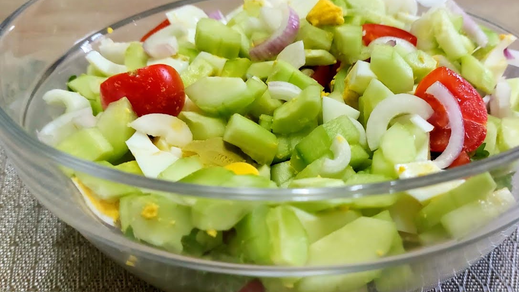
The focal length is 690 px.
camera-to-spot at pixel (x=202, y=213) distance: 175mm
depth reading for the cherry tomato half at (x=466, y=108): 225mm
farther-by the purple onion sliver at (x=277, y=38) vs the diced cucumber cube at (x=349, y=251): 78mm
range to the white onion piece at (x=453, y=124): 218mm
